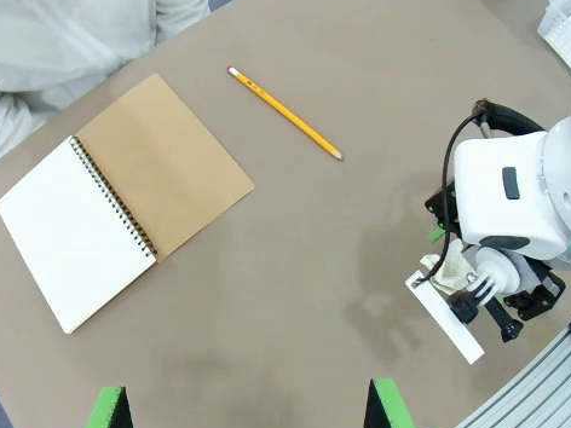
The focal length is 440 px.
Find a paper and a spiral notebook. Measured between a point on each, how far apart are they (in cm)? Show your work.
Paper: at (162, 161), depth ~ 51.1 cm
Spiral notebook: at (127, 188), depth ~ 51.3 cm
Difference across the image ~ 5.3 cm
Depth difference = 51.3 - 51.1 = 0.2 cm
Distance = sqrt(difference across the image**2 + depth difference**2) = sqrt(5.3**2 + 0.2**2) = 5.3 cm
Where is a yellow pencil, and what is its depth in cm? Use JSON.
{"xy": [235, 73], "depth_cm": 50.7}
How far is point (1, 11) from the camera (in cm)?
40.7
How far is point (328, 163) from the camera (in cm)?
48.0
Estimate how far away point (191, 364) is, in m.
0.47
